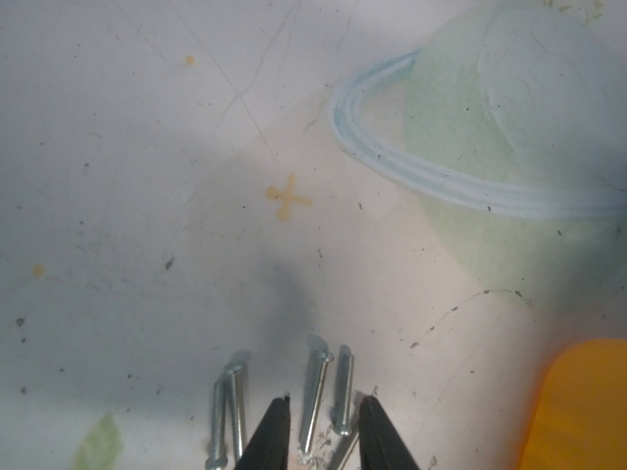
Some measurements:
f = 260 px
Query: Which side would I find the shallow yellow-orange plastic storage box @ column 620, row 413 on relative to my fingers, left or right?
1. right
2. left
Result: 1
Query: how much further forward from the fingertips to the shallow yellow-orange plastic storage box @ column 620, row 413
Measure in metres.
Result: 0.006 m
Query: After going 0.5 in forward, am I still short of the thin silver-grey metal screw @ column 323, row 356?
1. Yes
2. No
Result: 1
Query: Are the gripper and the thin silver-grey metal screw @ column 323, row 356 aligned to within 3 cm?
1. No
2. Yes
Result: 2
